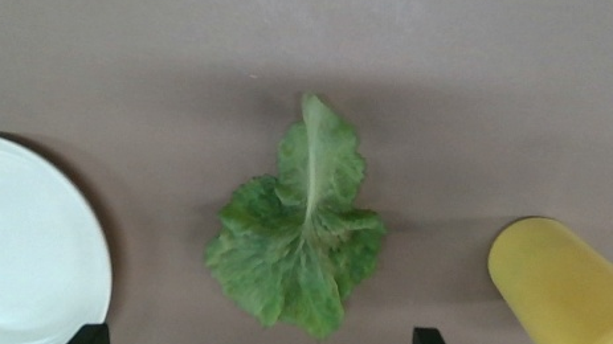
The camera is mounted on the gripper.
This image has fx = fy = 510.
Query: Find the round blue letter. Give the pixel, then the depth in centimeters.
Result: not in this picture
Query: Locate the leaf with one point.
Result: (299,232)
